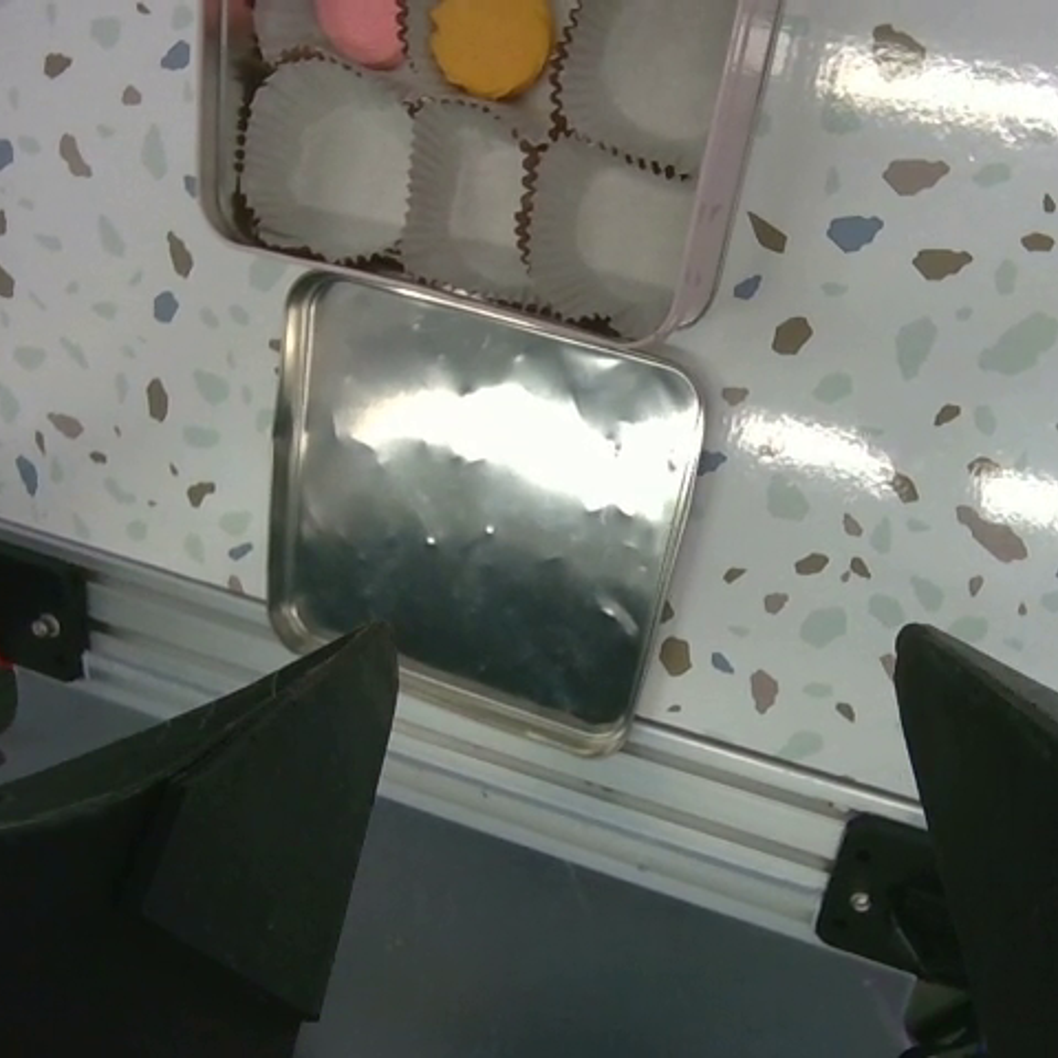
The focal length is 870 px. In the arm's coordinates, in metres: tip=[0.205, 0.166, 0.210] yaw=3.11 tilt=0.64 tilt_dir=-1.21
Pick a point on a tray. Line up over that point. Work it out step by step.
Tray: at (234, 67)
Where the gripper would land: (792, 442)
Offset right in the image ≈ -0.199 m
Offset up in the image ≈ 0.136 m
Image right, in the arm's axes = (cos(yaw), sin(yaw)) = (cos(3.11), sin(3.11)) = (-1.000, 0.032)
Image up, in the arm's axes = (-sin(yaw), cos(yaw)) = (-0.032, -1.000)
Move = offset right × image right + offset up × image up = -0.199 × (-1.000, 0.032) + 0.136 × (-0.032, -1.000) = (0.195, -0.142) m
Target = tip + move = (0.205, 0.166) + (0.195, -0.142) = (0.400, 0.024) m
Length of the move = √(0.195² + (-0.142)²) = 0.241 m
Lined up before moving (within 0.02 m)? 0.241 ≥ 0.02, so no
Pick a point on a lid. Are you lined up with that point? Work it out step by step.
Lid: at (486, 472)
Where the gripper would land: (792, 442)
Offset right in the image ≈ -0.130 m
Offset up in the image ≈ -0.018 m
Image right, in the arm's axes = (cos(yaw), sin(yaw)) = (cos(3.11), sin(3.11)) = (-1.000, 0.032)
Image up, in the arm's axes = (-sin(yaw), cos(yaw)) = (-0.032, -1.000)
Move = offset right × image right + offset up × image up = -0.130 × (-1.000, 0.032) + (-0.018) × (-0.032, -1.000) = (0.131, 0.014) m
Target = tip + move = (0.205, 0.166) + (0.131, 0.014) = (0.336, 0.180) m
Length of the move = √(0.131² + 0.014²) = 0.132 m
Lined up (within 0.02 m)? 0.132 ≥ 0.02, so no
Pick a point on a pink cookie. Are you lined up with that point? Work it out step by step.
Pink cookie: at (358, 38)
Where the gripper would land: (792, 442)
Offset right in the image ≈ -0.162 m
Offset up in the image ≈ 0.147 m
Image right, in the arm's axes = (cos(yaw), sin(yaw)) = (cos(3.11), sin(3.11)) = (-1.000, 0.032)
Image up, in the arm's axes = (-sin(yaw), cos(yaw)) = (-0.032, -1.000)
Move = offset right × image right + offset up × image up = -0.162 × (-1.000, 0.032) + 0.147 × (-0.032, -1.000) = (0.157, -0.152) m
Target = tip + move = (0.205, 0.166) + (0.157, -0.152) = (0.362, 0.014) m
Length of the move = √(0.157² + (-0.152)²) = 0.219 m
Lined up (within 0.02 m)? 0.219 ≥ 0.02, so no
